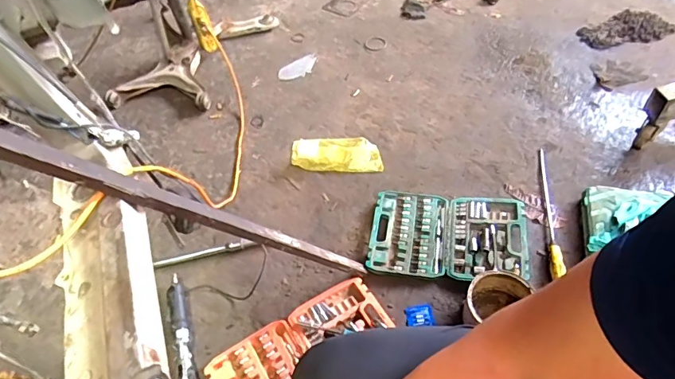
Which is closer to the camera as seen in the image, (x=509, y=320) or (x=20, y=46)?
(x=509, y=320)

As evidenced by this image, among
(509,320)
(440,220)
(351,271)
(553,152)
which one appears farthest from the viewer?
(553,152)

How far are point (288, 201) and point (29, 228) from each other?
702mm

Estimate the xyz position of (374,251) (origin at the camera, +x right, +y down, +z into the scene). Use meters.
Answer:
(0.096, 0.156, 1.133)

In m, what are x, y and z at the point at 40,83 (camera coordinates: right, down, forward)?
(-0.399, -0.143, 0.668)

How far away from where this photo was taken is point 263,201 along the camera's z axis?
130.6cm

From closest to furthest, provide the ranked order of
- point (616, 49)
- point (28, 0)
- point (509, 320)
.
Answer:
point (509, 320) → point (28, 0) → point (616, 49)

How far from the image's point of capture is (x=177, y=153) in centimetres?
149.6

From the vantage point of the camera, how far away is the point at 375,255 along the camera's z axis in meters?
1.127

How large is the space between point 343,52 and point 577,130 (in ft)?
2.934

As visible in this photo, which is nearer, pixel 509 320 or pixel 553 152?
pixel 509 320

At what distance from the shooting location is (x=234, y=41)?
1.831 metres

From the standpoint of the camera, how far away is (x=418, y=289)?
1.080 metres

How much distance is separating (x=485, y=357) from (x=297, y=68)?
1.486 m

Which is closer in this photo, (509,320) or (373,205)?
(509,320)

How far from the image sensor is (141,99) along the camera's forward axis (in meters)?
1.643

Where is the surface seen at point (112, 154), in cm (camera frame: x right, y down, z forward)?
(-34.3, -5.2, 74.2)

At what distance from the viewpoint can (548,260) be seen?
109.4 centimetres

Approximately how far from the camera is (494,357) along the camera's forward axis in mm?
348

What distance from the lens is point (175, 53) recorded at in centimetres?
168.8

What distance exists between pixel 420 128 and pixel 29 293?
3.744ft

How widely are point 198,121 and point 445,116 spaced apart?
32.15 inches

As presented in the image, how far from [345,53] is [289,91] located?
28.3 cm
